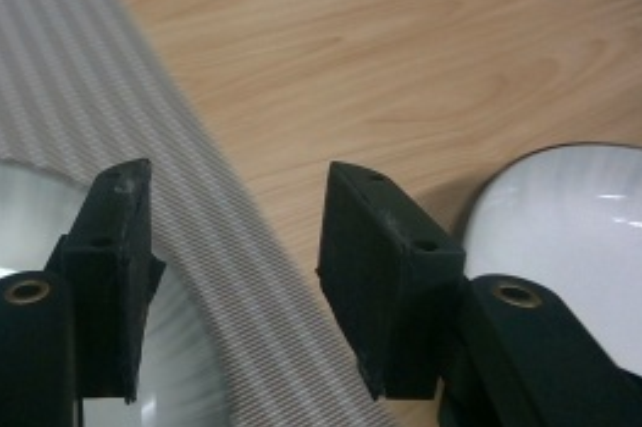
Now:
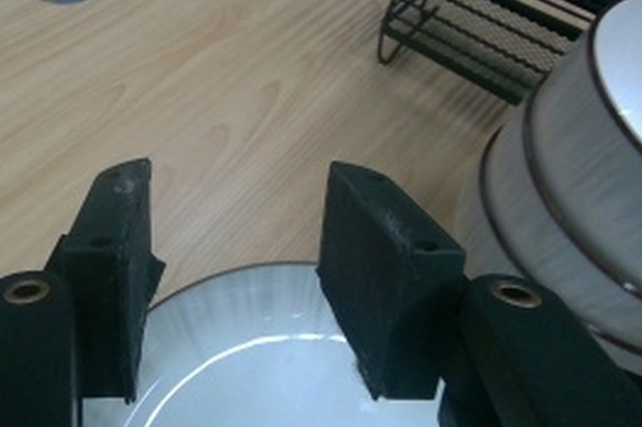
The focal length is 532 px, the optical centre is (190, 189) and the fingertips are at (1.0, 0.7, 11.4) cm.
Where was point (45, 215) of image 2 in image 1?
[391, 77]
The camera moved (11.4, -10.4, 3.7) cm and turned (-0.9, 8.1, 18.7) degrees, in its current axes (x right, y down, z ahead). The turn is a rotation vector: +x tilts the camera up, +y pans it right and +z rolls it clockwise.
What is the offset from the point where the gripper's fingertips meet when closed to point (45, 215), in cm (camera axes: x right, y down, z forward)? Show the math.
Match in image 1: (391, 77)
Lens distortion: small
Corrected for the turn = (391, 77) rotated by (0.9, -8.1, -18.7) degrees = (265, 28)
Disparity in x = 265 − 45 = 220 px
Pixels from centre = 265 − 190 = 75 px
Depth = (focal length × move right − pixels from centre × move ahead) / disparity = (532 × 11.4 − 75 × 3.7) / 220 = (6064.8 − 277.5) / 220 = 5787.3 / 220 = 26.3 cm
Right of the camera = (x − centre x) × depth / focal length = (45 − 190) × 26.3 / 532 = -7.2 cm
Down from the camera = (y − centre y) × depth / focal length = (215 − 189) × 26.3 / 532 = 1.3 cm
Offset = (right, down, depth) − fingertips = (-7.2, 1.3, 26.3) − (1.0, 0.7, 11.4) = (-8.2, 0.6, 14.9) cm
Would the fingertips close on that exact spot? no
